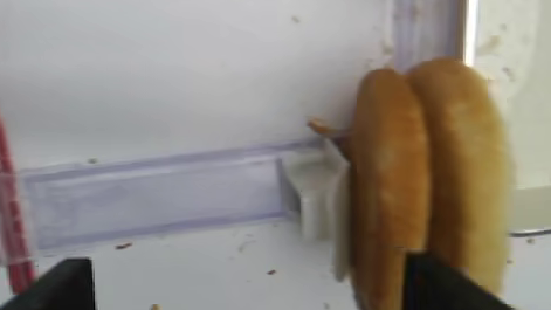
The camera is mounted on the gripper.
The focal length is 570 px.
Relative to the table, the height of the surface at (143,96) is 0.0 cm.
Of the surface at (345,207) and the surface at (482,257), the surface at (345,207) is lower.
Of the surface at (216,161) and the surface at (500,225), the surface at (500,225) is higher.
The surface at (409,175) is 8.6 cm above the table.
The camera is 23.0 cm above the table.
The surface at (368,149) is 7.4 cm above the table.
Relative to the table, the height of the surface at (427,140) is 7.9 cm.
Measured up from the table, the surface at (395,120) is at 7.5 cm.
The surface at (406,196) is 8.8 cm above the table.
